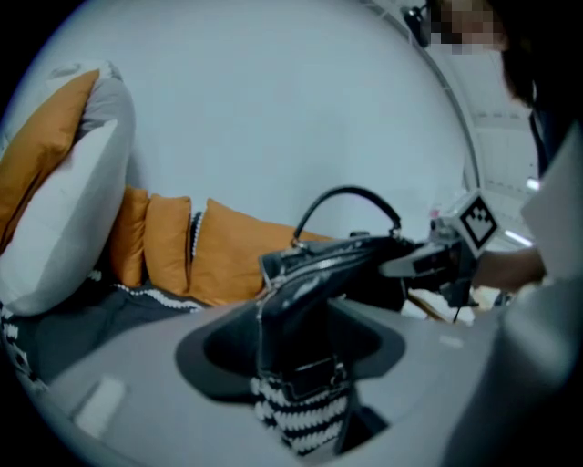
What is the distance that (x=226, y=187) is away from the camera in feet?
1.577

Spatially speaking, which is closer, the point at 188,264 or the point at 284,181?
the point at 188,264

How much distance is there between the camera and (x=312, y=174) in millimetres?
555

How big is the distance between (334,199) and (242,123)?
503 millimetres

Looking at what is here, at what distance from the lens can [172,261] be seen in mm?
354

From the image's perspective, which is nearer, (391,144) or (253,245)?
(253,245)

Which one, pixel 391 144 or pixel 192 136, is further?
pixel 391 144

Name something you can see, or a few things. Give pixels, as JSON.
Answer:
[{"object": "patterned fabric", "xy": [301, 415]}, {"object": "bag", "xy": [314, 284]}]

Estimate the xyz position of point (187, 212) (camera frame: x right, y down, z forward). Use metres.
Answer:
(-0.319, -0.066, 0.355)

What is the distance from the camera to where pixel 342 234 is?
677mm

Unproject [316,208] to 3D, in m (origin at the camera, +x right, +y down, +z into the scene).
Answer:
(0.108, -0.113, 0.601)

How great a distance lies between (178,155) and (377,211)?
3.220ft

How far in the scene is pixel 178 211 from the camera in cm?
34.4

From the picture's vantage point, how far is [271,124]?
1.471ft

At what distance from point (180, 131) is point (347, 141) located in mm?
703

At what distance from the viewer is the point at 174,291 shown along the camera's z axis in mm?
364

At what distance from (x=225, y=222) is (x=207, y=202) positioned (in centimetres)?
10.4

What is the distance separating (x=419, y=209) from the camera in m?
0.845
